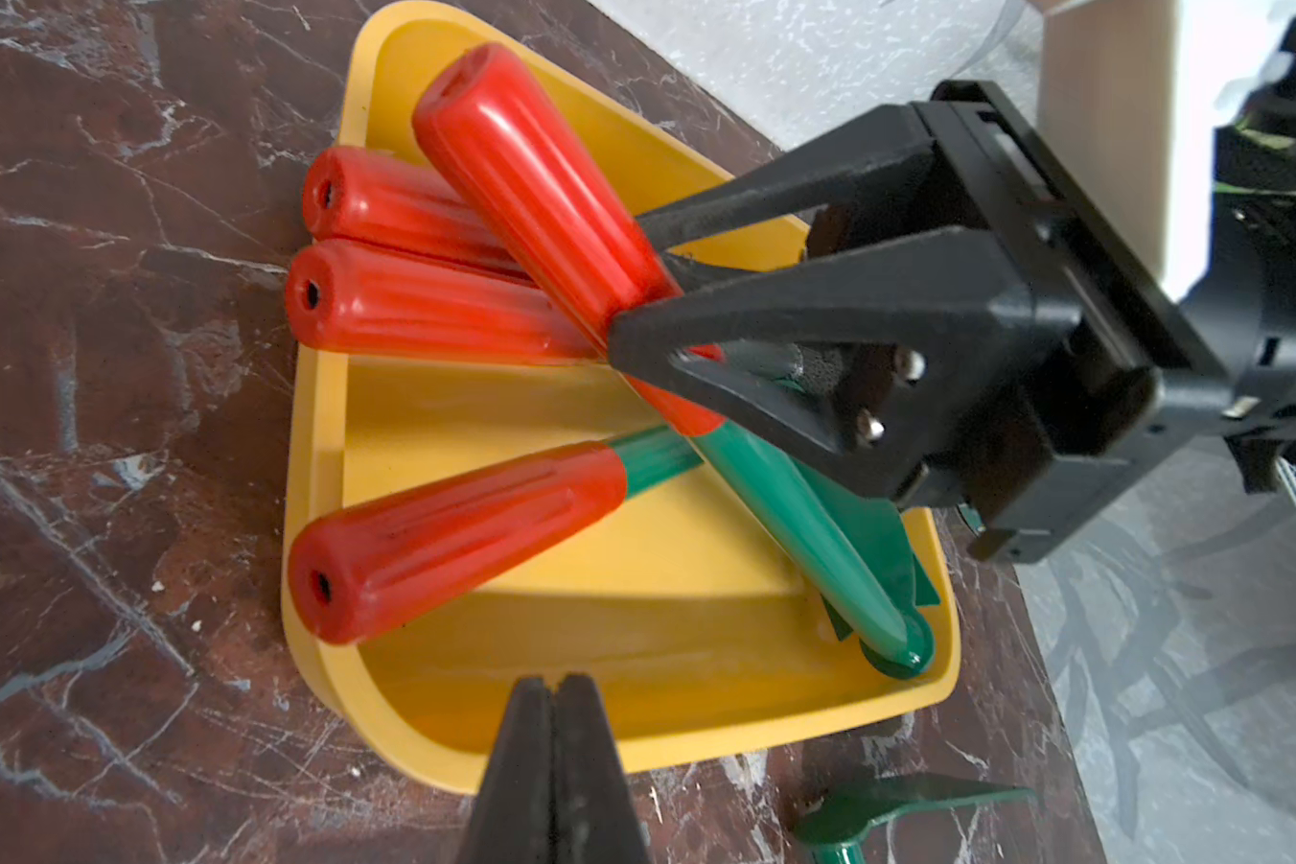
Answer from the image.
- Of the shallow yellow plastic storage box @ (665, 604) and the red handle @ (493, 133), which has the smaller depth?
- the red handle
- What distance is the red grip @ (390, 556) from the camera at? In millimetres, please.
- 132 millimetres
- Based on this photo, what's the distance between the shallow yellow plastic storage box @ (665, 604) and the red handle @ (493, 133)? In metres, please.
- 0.25 metres
